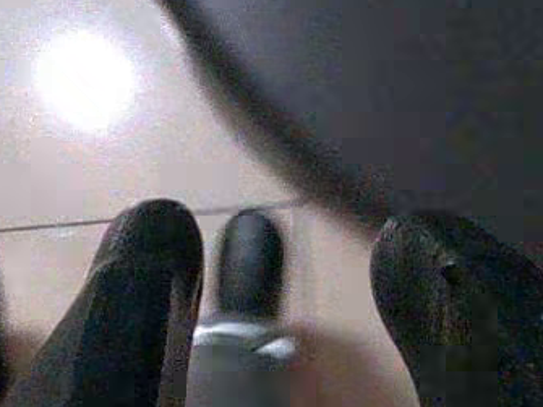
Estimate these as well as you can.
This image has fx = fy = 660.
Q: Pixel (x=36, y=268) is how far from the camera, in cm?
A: 64.8 centimetres
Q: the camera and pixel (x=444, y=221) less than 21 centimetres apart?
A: yes
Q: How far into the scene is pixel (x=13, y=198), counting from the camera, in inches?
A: 25.9 inches
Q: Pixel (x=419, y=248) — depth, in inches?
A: 3.6 inches
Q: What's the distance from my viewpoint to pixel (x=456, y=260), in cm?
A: 8.1 centimetres
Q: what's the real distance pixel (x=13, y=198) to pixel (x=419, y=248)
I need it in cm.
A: 63.3 centimetres
